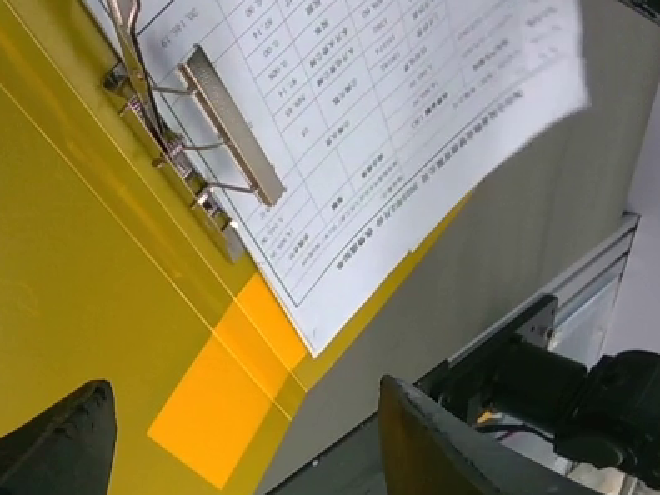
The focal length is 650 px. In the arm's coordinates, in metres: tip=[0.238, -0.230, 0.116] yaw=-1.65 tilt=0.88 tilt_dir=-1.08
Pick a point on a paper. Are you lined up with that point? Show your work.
Paper: pixel (392, 50)
Spot straight below the gripper: (34, 280)
Offset right in the picture: about 0.185 m
Offset up in the picture: about 0.062 m
Picture right, in the arm's axes = (cos(yaw), sin(yaw)) = (cos(-1.65), sin(-1.65)) = (-0.079, -0.997)
Picture up, in the arm's axes = (-sin(yaw), cos(yaw)) = (0.997, -0.079)
Move = offset right * picture right + offset up * picture up = 0.185 * (-0.079, -0.997) + 0.062 * (0.997, -0.079) = (0.047, -0.189) m
Goal = tip + move = (0.238, -0.230) + (0.047, -0.189) = (0.285, -0.419) m
Length of the move = sqrt(0.047^2 + (-0.189)^2) = 0.195 m
Lined up (within 0.02 m)? 0.195 >= 0.02, so no
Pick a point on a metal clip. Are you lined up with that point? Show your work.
Metal clip: pixel (129, 80)
Spot straight below the gripper: (34, 280)
Offset right in the picture: about 0.042 m
Offset up in the picture: about 0.060 m
Picture right, in the arm's axes = (cos(yaw), sin(yaw)) = (cos(-1.65), sin(-1.65)) = (-0.079, -0.997)
Picture up, in the arm's axes = (-sin(yaw), cos(yaw)) = (0.997, -0.079)
Move = offset right * picture right + offset up * picture up = 0.042 * (-0.079, -0.997) + 0.060 * (0.997, -0.079) = (0.057, -0.047) m
Goal = tip + move = (0.238, -0.230) + (0.057, -0.047) = (0.295, -0.277) m
Length of the move = sqrt(0.057^2 + (-0.047)^2) = 0.074 m
Lined up (within 0.02 m)? 0.074 >= 0.02, so no
